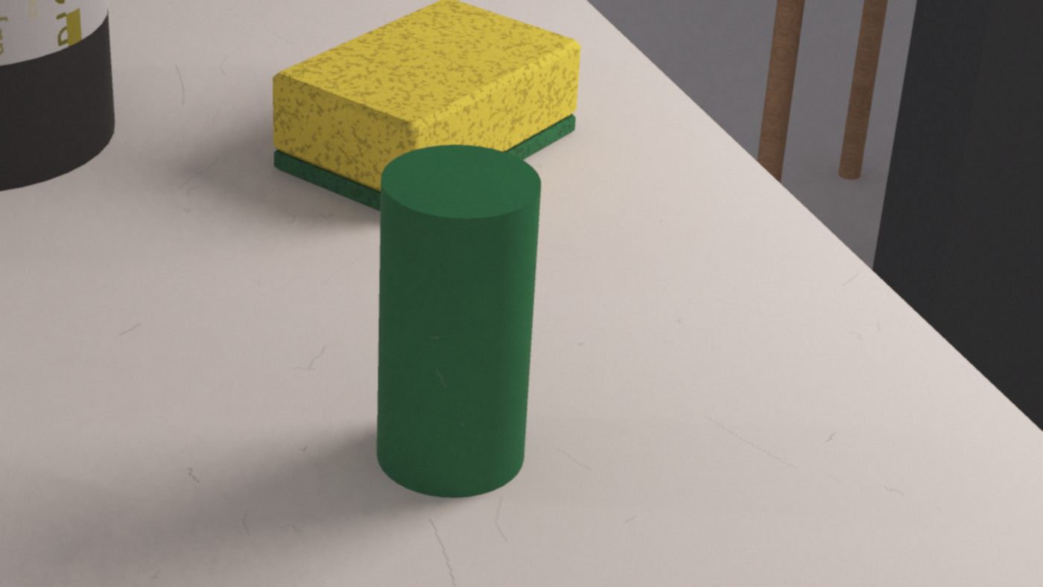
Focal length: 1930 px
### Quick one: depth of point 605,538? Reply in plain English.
The image puts point 605,538 at a depth of 0.442 meters.

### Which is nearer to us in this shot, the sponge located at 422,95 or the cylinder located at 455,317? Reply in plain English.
Of the sponge located at 422,95 and the cylinder located at 455,317, the shallower in depth is the cylinder.

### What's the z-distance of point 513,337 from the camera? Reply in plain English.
The estimated depth of point 513,337 from the camera is 0.437 meters.

